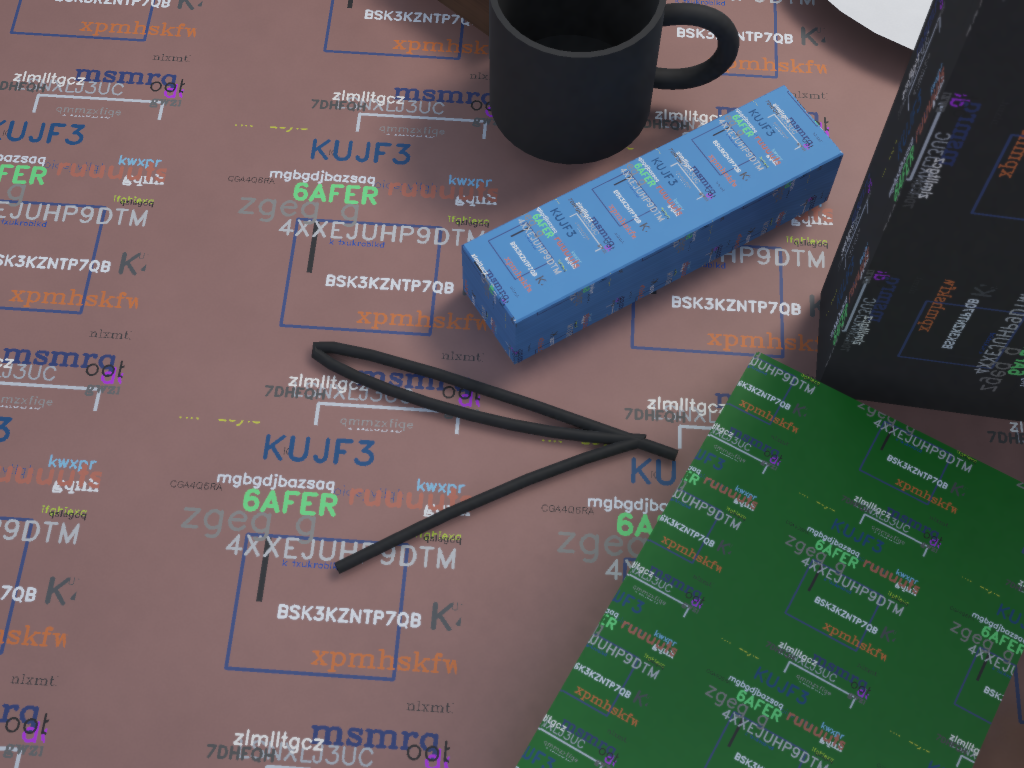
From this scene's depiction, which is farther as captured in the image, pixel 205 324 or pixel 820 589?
pixel 205 324

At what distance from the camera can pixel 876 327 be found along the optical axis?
1.920 feet

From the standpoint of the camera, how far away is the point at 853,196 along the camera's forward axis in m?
0.69

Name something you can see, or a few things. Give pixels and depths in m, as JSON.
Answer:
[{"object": "mug", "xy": [593, 86], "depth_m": 0.647}]

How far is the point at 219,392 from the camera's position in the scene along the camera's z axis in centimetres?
64.0

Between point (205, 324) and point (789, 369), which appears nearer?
point (789, 369)

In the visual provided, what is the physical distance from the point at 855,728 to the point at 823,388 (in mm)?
142

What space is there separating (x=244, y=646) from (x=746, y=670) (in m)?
0.20

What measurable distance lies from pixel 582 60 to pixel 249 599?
268 mm

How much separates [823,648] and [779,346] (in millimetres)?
152

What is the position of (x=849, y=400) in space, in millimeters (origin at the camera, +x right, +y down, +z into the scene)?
(140, 7, 606)

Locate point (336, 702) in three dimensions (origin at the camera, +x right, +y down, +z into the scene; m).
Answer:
(-0.069, 0.126, 0.577)

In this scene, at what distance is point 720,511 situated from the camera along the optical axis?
0.58 meters

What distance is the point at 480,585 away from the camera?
1.969ft

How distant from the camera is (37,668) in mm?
582

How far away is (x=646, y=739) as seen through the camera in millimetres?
541

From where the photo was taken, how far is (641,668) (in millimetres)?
553

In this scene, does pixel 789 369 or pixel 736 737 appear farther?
pixel 789 369
